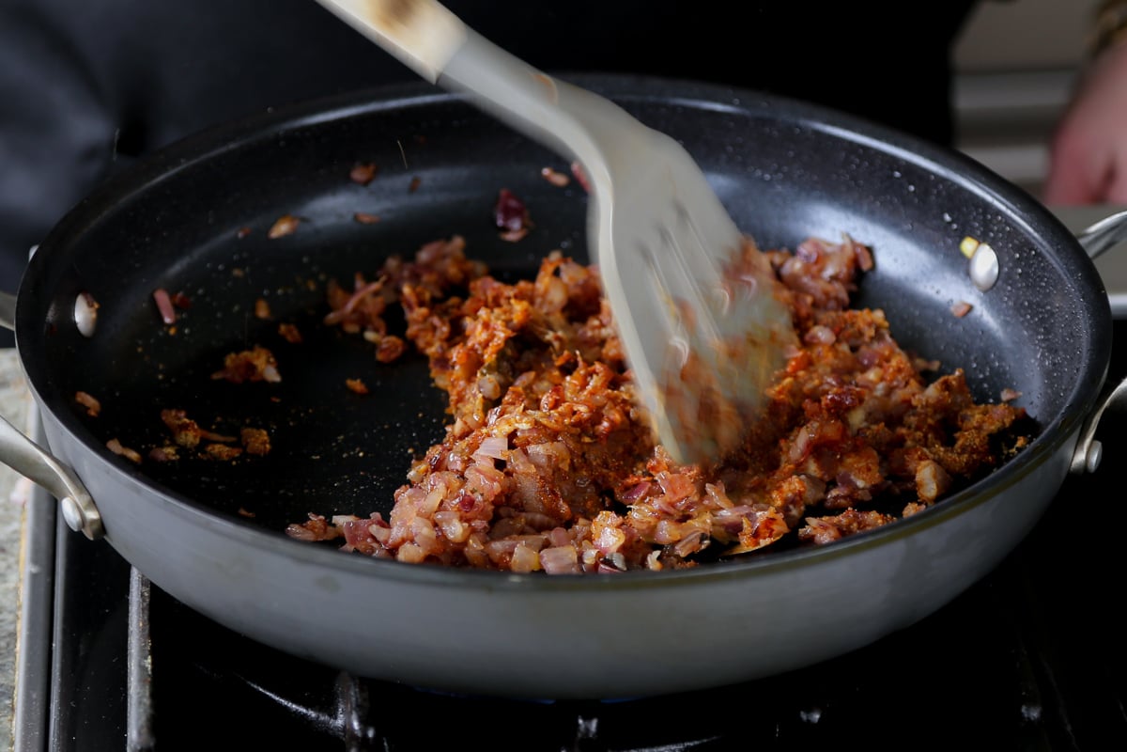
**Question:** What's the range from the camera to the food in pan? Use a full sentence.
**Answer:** The food in pan appears at a camera distance of 18.7 inches.

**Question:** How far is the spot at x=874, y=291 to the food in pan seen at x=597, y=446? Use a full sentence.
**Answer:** Measured in 3D, the distance from the spot at x=874, y=291 to the food in pan seen at x=597, y=446 is 4.6 inches.

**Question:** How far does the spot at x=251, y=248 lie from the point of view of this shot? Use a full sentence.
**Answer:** The depth of the spot at x=251, y=248 is 21.6 inches.

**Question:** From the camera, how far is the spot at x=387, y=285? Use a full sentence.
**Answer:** The estimated depth of the spot at x=387, y=285 from the camera is 21.6 inches.

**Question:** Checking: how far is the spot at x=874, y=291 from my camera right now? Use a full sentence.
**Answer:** In camera coordinates, the spot at x=874, y=291 has a depth of 21.4 inches.

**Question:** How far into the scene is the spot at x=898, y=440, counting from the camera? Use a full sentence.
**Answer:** The spot at x=898, y=440 has a depth from the camera of 19.1 inches.

